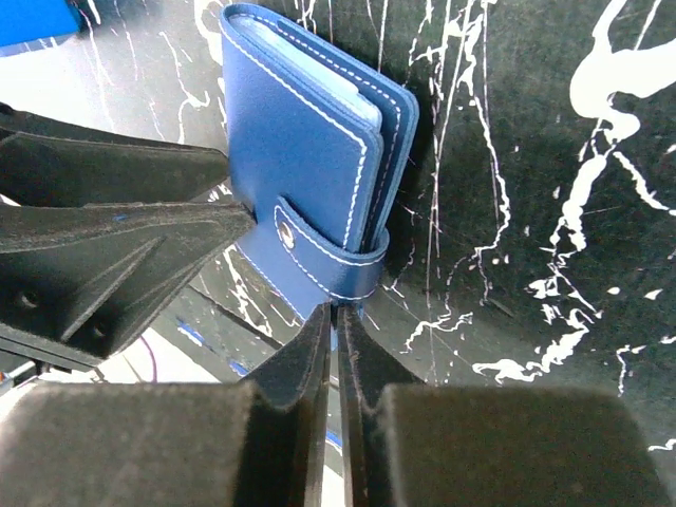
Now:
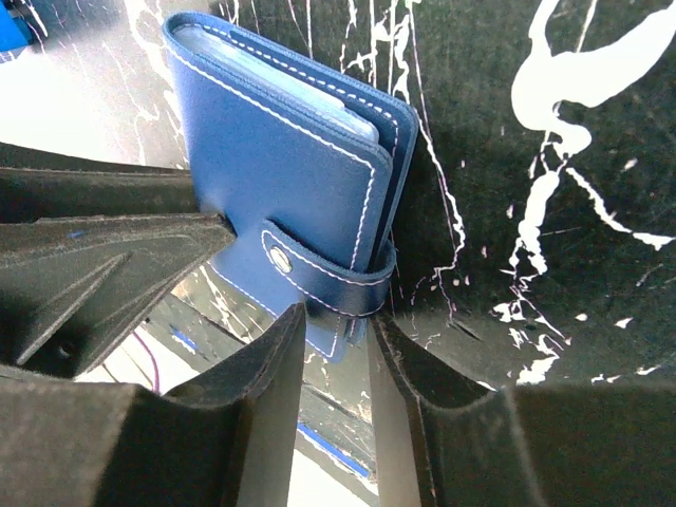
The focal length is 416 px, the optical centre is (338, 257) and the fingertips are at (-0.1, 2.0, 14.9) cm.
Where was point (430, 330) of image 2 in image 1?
[463, 309]
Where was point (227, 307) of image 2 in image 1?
[247, 295]
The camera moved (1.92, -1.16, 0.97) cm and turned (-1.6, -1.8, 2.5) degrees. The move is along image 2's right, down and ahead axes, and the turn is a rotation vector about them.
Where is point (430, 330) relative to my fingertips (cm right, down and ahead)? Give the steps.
Same point in image 1: (463, 309)
Lens distortion: small
With the camera's turn undone = (463, 309) rotated by (1.6, 1.8, -2.5) degrees = (479, 292)
Shift in x = 479 − 430 = 49 px
Pixels from centre = 479 − 338 = 141 px
Depth = (focal length × move right − pixels from centre × move ahead) / shift = (416 × 1.92 − 141 × 0.97) / 49 = (798.72 − 136.77) / 49 = 661.95 / 49 = 13.5 cm
Right of the camera = (x − centre x) × depth / focal length = (430 − 338) × 13.5 / 416 = 3.0 cm
Down from the camera = (y − centre y) × depth / focal length = (330 − 257) × 13.5 / 416 = 2.4 cm
From the fingertips = (right, down, depth) − fingertips = (3.0, 2.4, 13.5) − (-0.1, 2.0, 14.9) = (3.1, 0.4, -1.4) cm
Is that point where the fingertips would close? maybe
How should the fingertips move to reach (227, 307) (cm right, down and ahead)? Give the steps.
Same point in image 1: (247, 295)
Lens distortion: small
With the camera's turn undone = (247, 295) rotated by (1.6, 1.8, -2.5) degrees = (262, 287)
Shift in x = 262 − 227 = 35 px
Pixels from centre = 262 − 338 = -76 px
Depth = (focal length × move right − pixels from centre × move ahead) / shift = (416 × 1.92 − (-76) × 0.97) / 35 = (798.72 − (-73.72)) / 35 = 872.44 / 35 = 24.9 cm
Right of the camera = (x − centre x) × depth / focal length = (227 − 338) × 24.9 / 416 = -6.6 cm
Down from the camera = (y − centre y) × depth / focal length = (307 − 257) × 24.9 / 416 = 3.0 cm
From the fingertips = (right, down, depth) − fingertips = (-6.6, 3.0, 24.9) − (-0.1, 2.0, 14.9) = (-6.5, 1.0, 10.0) cm
Is that point where the fingertips would close? no
